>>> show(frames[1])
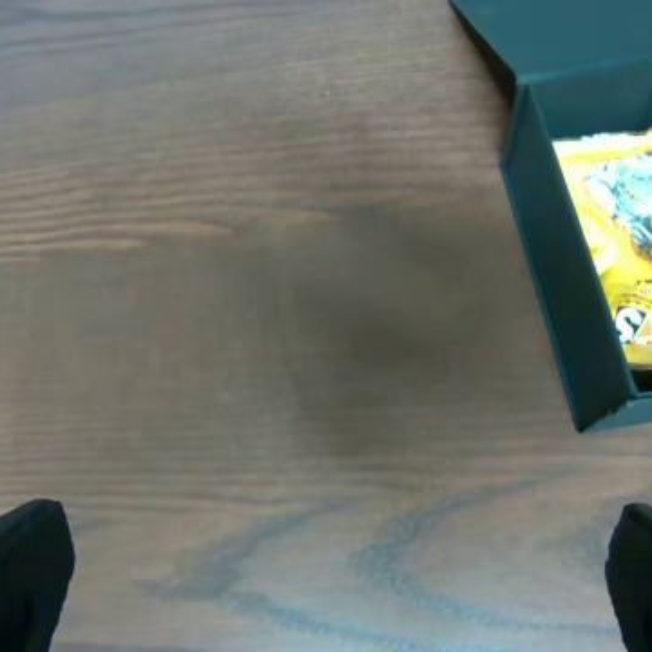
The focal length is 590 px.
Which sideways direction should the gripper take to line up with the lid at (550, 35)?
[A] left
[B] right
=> B
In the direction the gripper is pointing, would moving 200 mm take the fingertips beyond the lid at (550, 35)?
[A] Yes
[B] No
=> B
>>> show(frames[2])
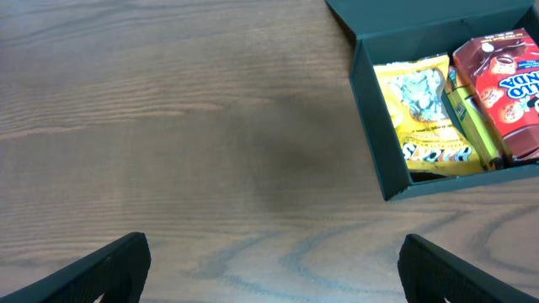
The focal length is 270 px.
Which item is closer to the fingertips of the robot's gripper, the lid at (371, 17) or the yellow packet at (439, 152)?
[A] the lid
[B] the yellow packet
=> B
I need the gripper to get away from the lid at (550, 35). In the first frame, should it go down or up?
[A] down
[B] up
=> A
